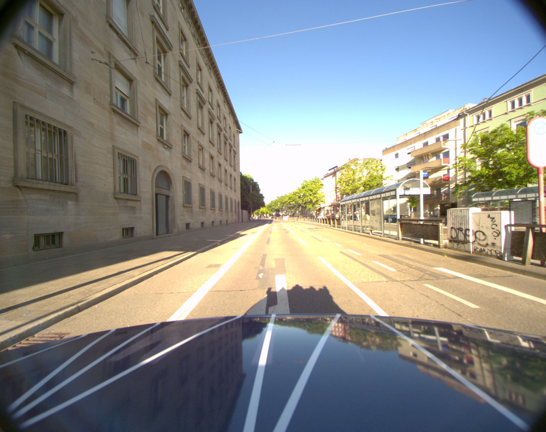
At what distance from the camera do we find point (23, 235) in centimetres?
568

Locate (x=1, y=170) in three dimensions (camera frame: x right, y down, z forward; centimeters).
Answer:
(-746, -129, 525)

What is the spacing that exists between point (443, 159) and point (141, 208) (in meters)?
39.7

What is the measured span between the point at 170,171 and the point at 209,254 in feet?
27.1

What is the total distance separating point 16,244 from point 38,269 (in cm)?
90

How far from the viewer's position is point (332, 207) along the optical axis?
6501cm

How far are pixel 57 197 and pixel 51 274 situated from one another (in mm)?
2897

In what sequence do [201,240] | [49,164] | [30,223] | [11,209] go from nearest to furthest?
[11,209]
[30,223]
[49,164]
[201,240]

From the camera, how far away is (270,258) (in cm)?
758

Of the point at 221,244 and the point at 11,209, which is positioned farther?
the point at 221,244

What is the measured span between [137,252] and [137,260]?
1.58 metres

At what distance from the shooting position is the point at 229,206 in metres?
30.6

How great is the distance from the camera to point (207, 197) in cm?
2112

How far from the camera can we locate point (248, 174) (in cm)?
6176

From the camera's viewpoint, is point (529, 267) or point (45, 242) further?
point (45, 242)

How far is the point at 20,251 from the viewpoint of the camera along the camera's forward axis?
220 inches

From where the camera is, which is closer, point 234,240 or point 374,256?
point 374,256

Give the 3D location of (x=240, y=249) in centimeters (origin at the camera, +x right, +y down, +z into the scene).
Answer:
(-171, 160, 972)

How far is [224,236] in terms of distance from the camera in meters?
15.3

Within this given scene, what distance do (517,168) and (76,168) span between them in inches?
1279

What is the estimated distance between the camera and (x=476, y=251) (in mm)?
5908

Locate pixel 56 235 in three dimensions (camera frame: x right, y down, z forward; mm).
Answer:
(-7417, 583, 6531)

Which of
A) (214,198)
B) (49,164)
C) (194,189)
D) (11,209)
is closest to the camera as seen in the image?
(11,209)
